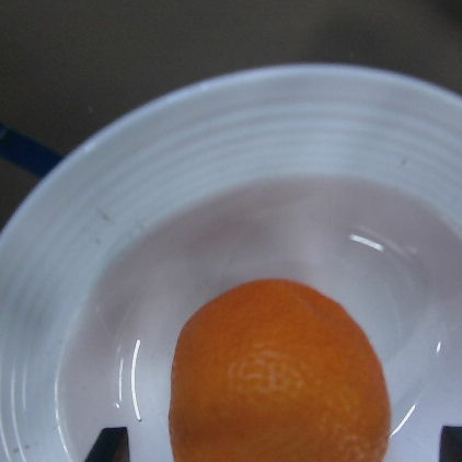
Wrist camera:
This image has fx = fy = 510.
For a straight-on approach to the orange, shift the end effector 0 mm to the left and 9 mm up.
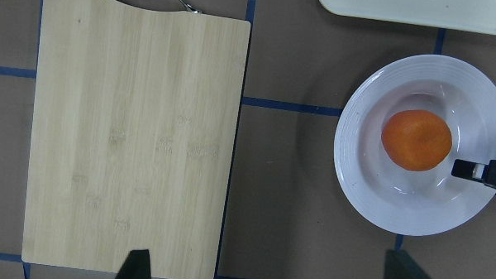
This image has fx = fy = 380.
For a straight-on approach to the orange, shift the end effector 192 mm to the right and 16 mm up.
